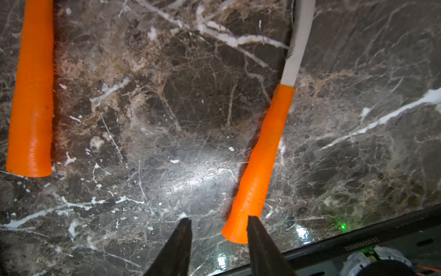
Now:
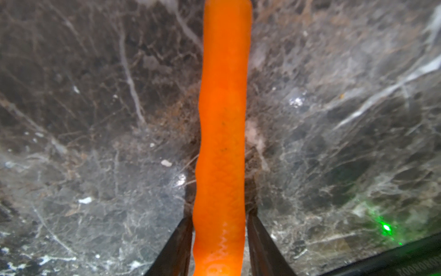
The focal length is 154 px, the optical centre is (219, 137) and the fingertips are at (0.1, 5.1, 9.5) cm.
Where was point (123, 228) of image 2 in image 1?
[188, 185]
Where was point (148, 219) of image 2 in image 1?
[207, 182]
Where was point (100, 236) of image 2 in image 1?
[170, 188]
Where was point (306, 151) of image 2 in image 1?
[304, 159]
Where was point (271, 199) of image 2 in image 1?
[281, 184]
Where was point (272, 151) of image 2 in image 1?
[287, 154]
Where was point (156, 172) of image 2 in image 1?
[224, 153]
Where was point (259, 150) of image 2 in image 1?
[281, 153]
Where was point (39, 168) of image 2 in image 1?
[158, 135]
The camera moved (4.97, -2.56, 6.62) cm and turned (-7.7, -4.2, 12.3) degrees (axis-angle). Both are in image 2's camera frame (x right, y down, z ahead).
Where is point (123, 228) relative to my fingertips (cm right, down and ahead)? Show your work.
In image 1: (188, 185)
Lens distortion: small
Without the rotation = (188, 185) rotated by (7.7, 4.2, -12.3) degrees = (209, 167)
Parallax in x = 209 - 123 = 86 px
Pixels from centre = 209 - 219 = -10 px
Depth = (focal length * move right - pixels from centre * move ahead) / parallax = (154 * 4.97 - (-10) * 6.62) / 86 = (765.38 - (-66.2)) / 86 = 831.58 / 86 = 9.7 cm
Right of the camera ≈ -6.1 cm
Down from the camera ≈ 5.4 cm
From the fingertips = (right, down, depth) - fingertips = (-6.1, 5.4, 9.7) - (0.1, 5.1, 9.5) = (-6.2, 0.3, 0.2) cm
Is that point where the fingertips would close? no
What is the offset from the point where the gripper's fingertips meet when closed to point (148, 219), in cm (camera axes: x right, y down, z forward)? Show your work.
In image 1: (207, 182)
Lens distortion: small
Without the rotation = (207, 182) rotated by (7.7, 4.2, -12.3) degrees = (226, 161)
Parallax in x = 226 - 148 = 78 px
Pixels from centre = 226 - 219 = 7 px
Depth = (focal length * move right - pixels from centre * move ahead) / parallax = (154 * 4.97 - 7 * 6.62) / 78 = (765.38 - 46.34) / 78 = 719.04 / 78 = 9.2 cm
Right of the camera ≈ -4.3 cm
Down from the camera ≈ 4.6 cm
From the fingertips = (right, down, depth) - fingertips = (-4.3, 4.6, 9.2) - (0.1, 5.1, 9.5) = (-4.4, -0.5, -0.3) cm
Is that point where the fingertips would close? maybe
